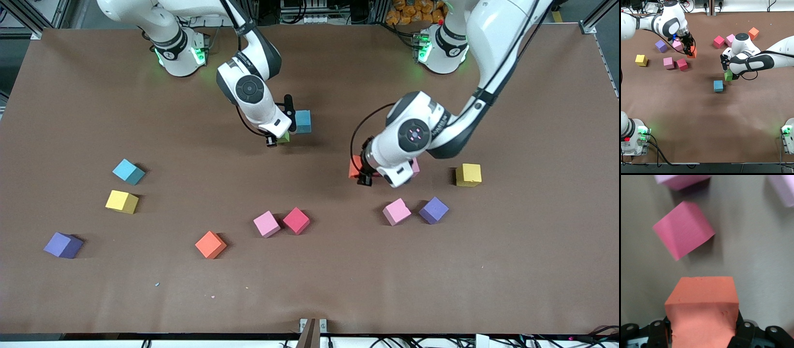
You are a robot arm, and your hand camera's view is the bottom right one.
Q1. I'm curious how wide the magenta cube seen at (x=683, y=229) is.
A: 3.7 cm
B: 17.8 cm
C: 8.1 cm
D: 1.7 cm
A1. C

Q2. How far is it from the magenta cube seen at (x=683, y=229) over to the tabletop seen at (x=771, y=265)?
A: 69.3 cm
B: 43.0 cm
C: 16.5 cm
D: 26.6 cm
A2. C

Q3. From the camera's point of view, is the magenta cube seen at (x=683, y=229) or the orange cube seen at (x=701, y=310) farther away?
A: the orange cube
B: the magenta cube
A3. B

